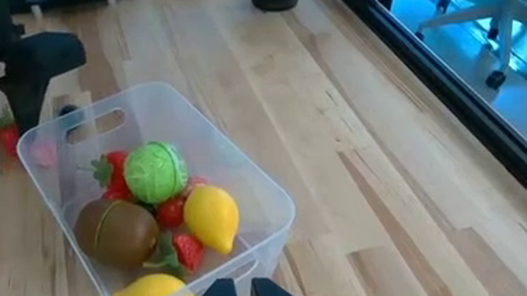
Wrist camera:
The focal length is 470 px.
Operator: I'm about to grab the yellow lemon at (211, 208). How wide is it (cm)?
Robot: 4.1 cm
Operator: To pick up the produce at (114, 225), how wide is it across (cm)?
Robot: 6.5 cm
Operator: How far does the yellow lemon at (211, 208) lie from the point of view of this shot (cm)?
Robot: 32.9 cm
